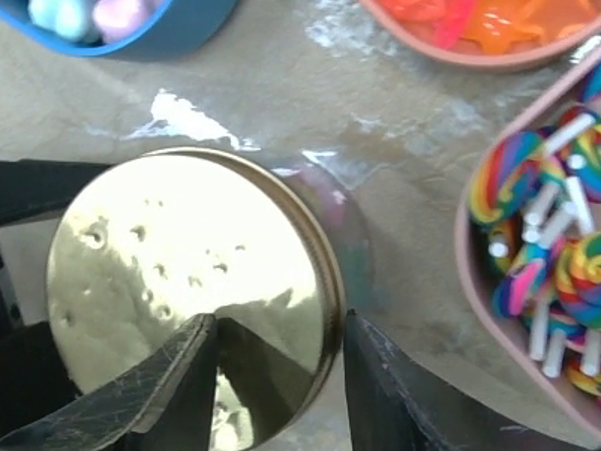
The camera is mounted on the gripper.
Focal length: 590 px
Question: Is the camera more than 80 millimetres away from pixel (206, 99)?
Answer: yep

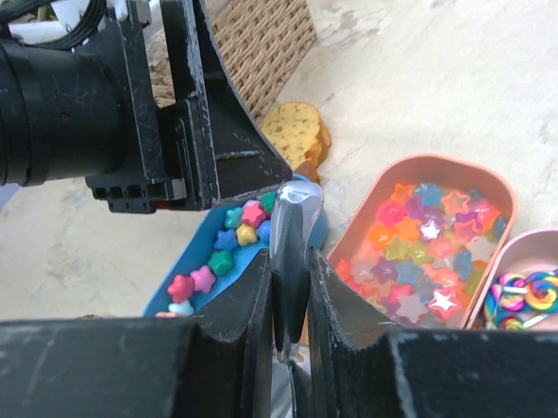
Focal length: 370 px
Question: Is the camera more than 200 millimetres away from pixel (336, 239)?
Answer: yep

